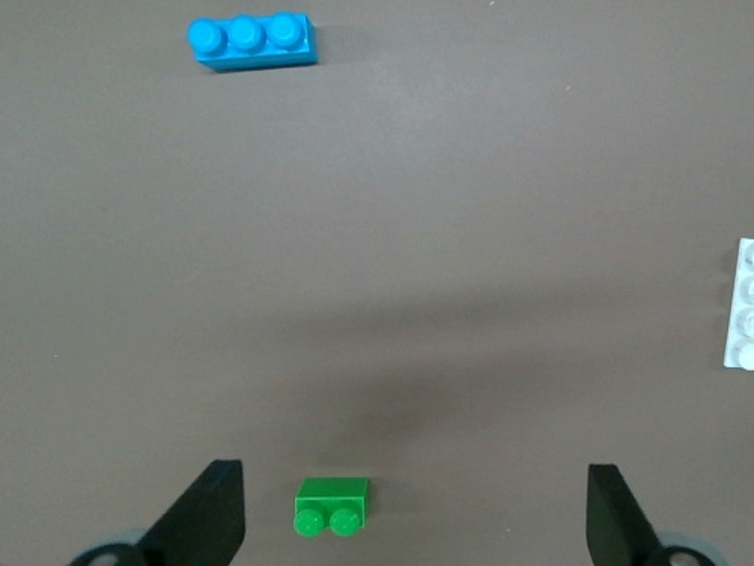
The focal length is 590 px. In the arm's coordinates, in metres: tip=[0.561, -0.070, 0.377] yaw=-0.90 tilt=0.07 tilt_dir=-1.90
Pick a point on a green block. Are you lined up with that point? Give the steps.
Green block: at (334, 503)
Going straight down, the gripper lands at: (428, 262)
Error right in the image ≈ -0.089 m
Error up in the image ≈ -0.212 m
Image right, in the arm's axes = (cos(yaw), sin(yaw)) = (cos(-0.90), sin(-0.90)) = (0.622, -0.783)
Image up, in the arm's axes = (-sin(yaw), cos(yaw)) = (0.783, 0.622)
Move = error right × image right + error up × image up = -0.089 × (0.622, -0.783) + (-0.212) × (0.783, 0.622) = (-0.221, -0.062) m
Target = tip + move = (0.561, -0.070) + (-0.221, -0.062) = (0.340, -0.132) m
Length of the move = √((-0.221)² + (-0.062)²) = 0.230 m
Lined up (within 0.02 m)? 0.230 ≥ 0.02, so no
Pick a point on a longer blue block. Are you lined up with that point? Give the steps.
Longer blue block: at (271, 41)
Going straight down, the gripper lands at: (428, 262)
Error right in the image ≈ -0.124 m
Error up in the image ≈ 0.191 m
Image right, in the arm's axes = (cos(yaw), sin(yaw)) = (cos(-0.90), sin(-0.90)) = (0.622, -0.783)
Image up, in the arm's axes = (-sin(yaw), cos(yaw)) = (0.783, 0.622)
Move = error right × image right + error up × image up = -0.124 × (0.622, -0.783) + 0.191 × (0.783, 0.622) = (0.072, 0.216) m
Target = tip + move = (0.561, -0.070) + (0.072, 0.216) = (0.633, 0.146) m
Length of the move = √(0.072² + 0.216²) = 0.228 m
Lined up (within 0.02 m)? 0.228 ≥ 0.02, so no
